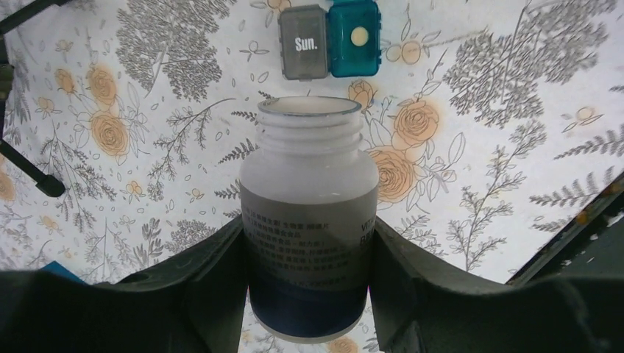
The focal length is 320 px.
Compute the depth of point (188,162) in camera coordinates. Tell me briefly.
Around 26.3 centimetres.
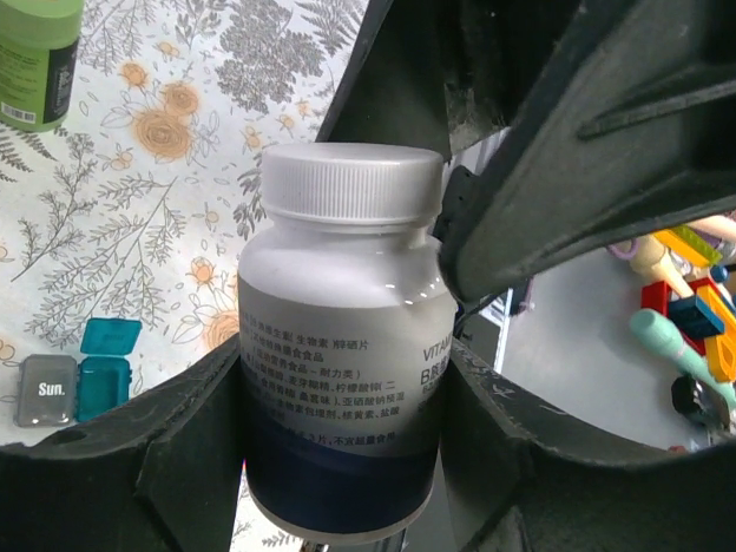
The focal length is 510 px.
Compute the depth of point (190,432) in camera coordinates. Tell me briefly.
Around 8.5 centimetres.
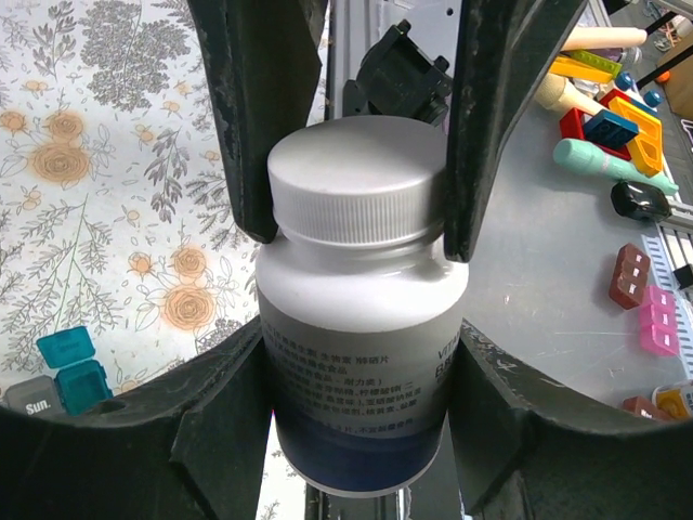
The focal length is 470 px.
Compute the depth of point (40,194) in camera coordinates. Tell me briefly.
Around 39.7 centimetres.
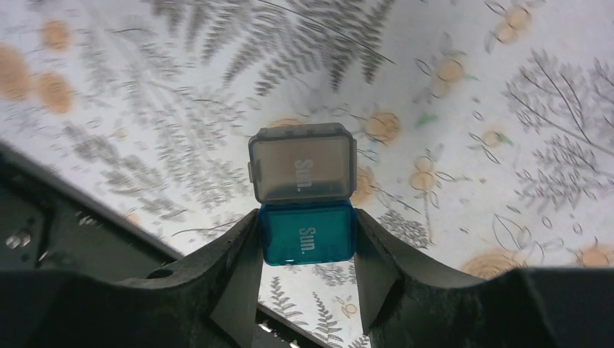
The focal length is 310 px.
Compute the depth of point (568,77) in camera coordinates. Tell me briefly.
Around 15.1 centimetres.
